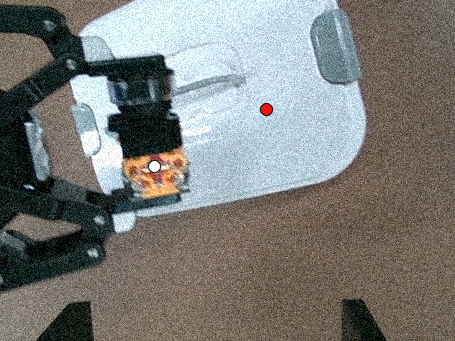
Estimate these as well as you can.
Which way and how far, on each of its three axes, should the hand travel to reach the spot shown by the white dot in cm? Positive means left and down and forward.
+3.6, -4.6, +6.6

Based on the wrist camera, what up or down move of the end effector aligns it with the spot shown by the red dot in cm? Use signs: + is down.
-7.4

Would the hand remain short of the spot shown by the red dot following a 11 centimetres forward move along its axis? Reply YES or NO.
YES

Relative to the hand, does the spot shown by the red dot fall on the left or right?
right

